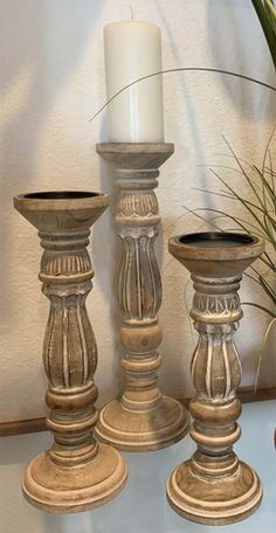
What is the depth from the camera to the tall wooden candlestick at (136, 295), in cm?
57.7
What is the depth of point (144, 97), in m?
0.543
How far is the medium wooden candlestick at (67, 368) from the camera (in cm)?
48.9
